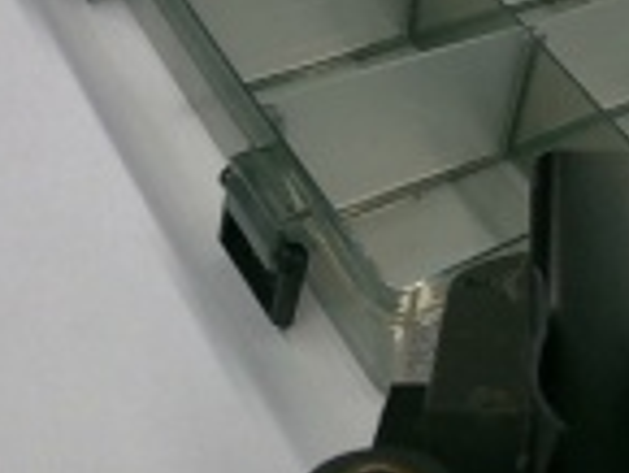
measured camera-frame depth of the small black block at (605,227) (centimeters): 9.2
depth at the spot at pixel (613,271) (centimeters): 8.9
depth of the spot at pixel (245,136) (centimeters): 20.0
